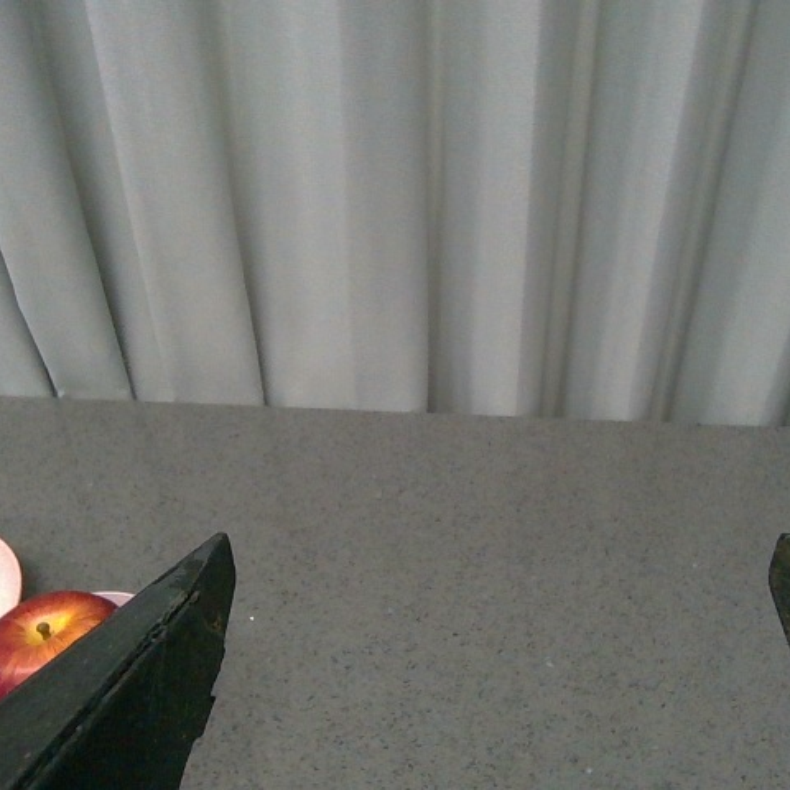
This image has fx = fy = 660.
(1) How much does the wrist need to advance for the fingertips to be even with the apple?
Solution: 150 millimetres
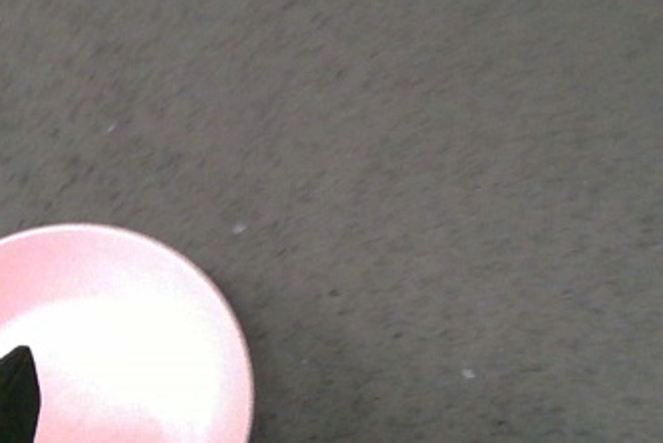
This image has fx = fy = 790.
(2) How much does the wrist need to advance for the fingertips to be even with the plate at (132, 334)?
Solution: 162 millimetres
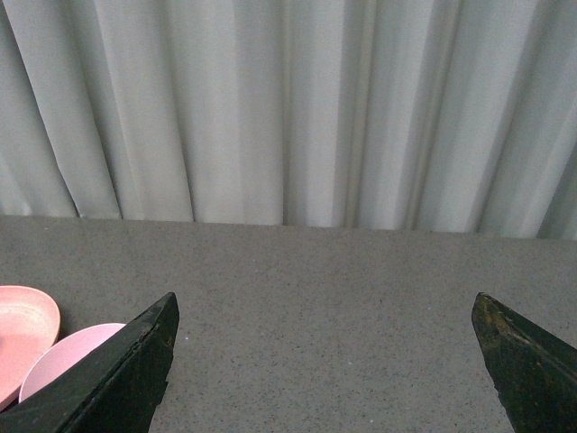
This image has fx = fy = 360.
(3) How much does the wrist need to advance for the fingertips to be even with the plate at (73, 347)?
Solution: 190 millimetres
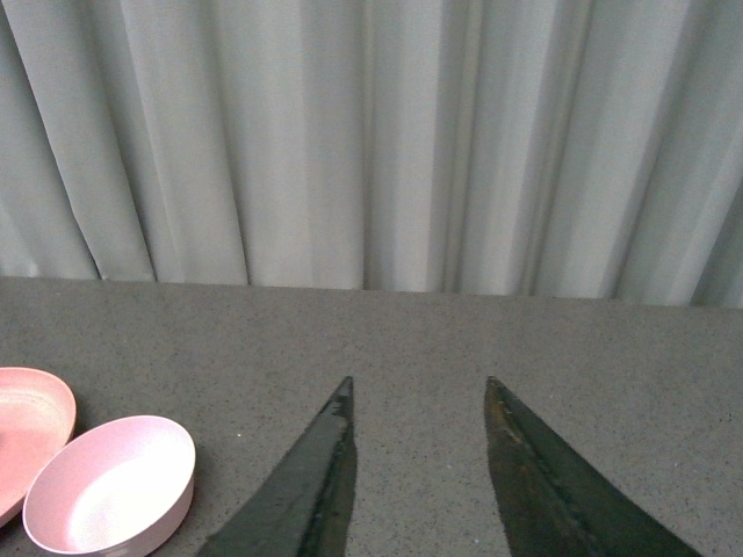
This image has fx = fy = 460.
(4) How much does the wrist need to advance for the fingertips to be even with the bowl at (112, 496)?
Solution: 169 millimetres
